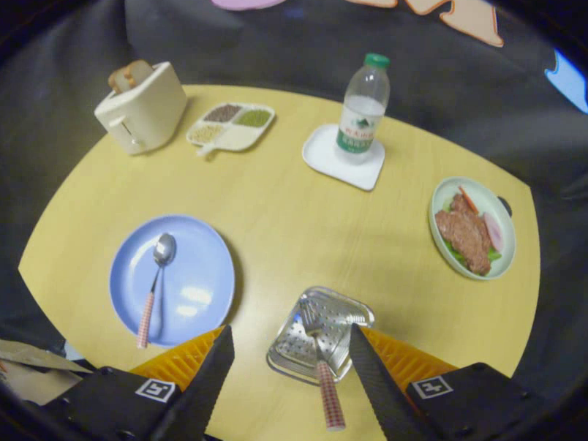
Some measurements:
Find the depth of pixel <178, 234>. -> 0.339 m
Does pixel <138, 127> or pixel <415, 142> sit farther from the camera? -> pixel <415, 142>
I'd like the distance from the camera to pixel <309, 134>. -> 0.451 m
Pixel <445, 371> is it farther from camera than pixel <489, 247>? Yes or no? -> no
